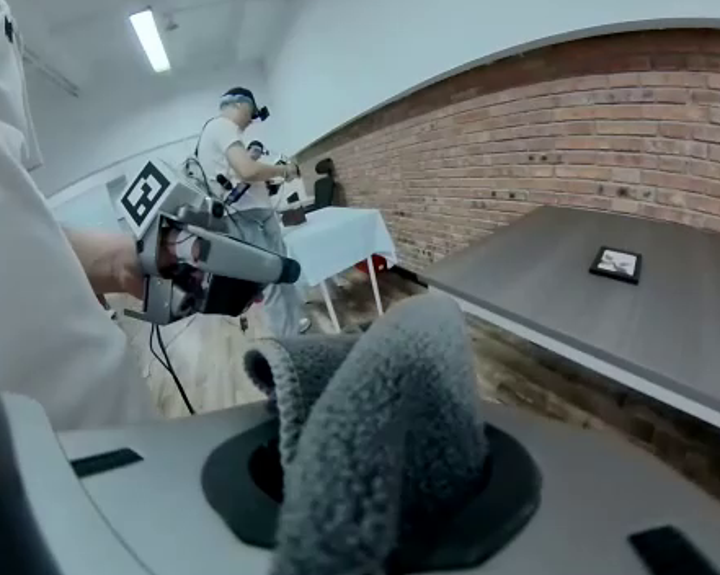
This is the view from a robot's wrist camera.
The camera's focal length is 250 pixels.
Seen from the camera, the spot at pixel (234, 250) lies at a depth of 21 centimetres.
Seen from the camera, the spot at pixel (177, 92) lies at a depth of 253 centimetres.
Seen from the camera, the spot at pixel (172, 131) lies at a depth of 272 centimetres.
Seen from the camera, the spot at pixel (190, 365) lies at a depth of 188 centimetres.
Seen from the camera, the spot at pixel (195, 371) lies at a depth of 179 centimetres.
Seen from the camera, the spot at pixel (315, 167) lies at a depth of 281 centimetres.
